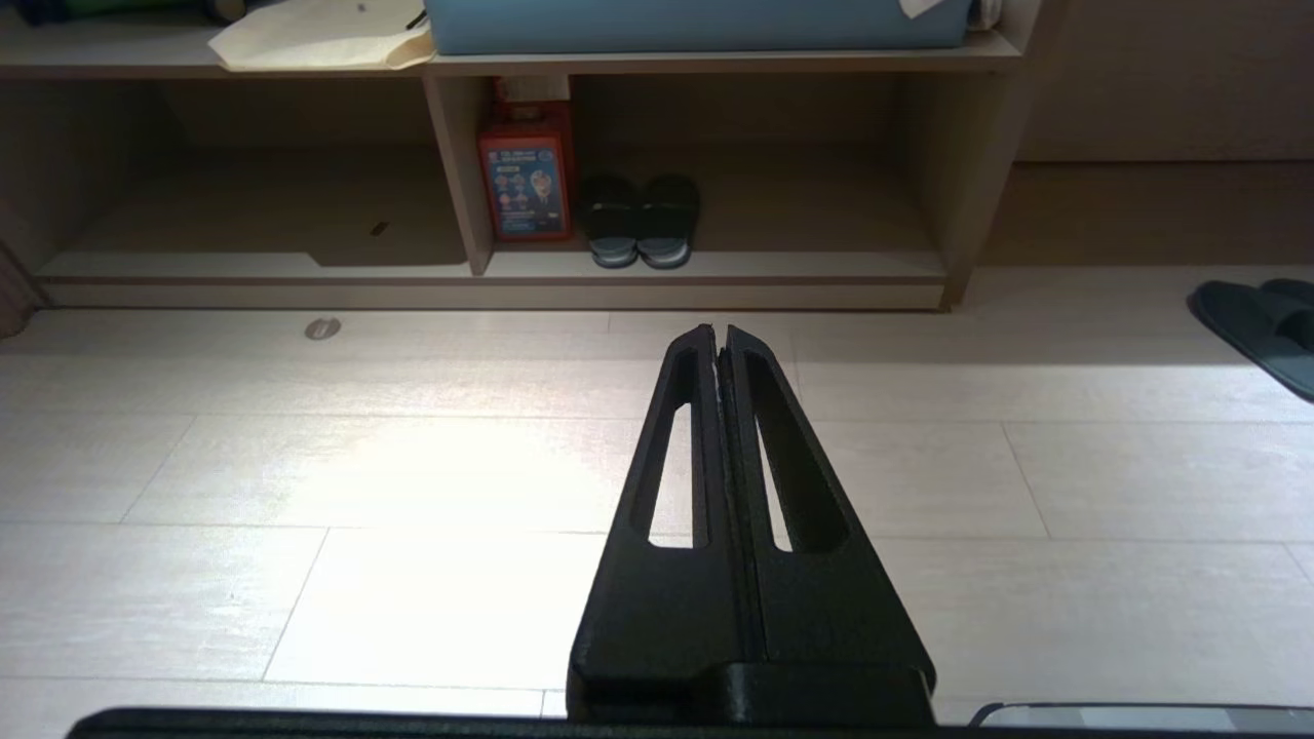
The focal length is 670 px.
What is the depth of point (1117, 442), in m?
0.945
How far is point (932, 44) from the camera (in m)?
0.878
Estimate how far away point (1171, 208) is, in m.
1.361
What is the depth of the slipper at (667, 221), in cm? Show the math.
True size ≈ 9.4 cm
Edges: (642, 219), (695, 224)
Size in pixels = √((695 - 642)² + (224 - 219)²) = 53 px
Distance from the camera = focal length · true size / size in pixels = 670 · 9.4 / 53 = 118.8 cm
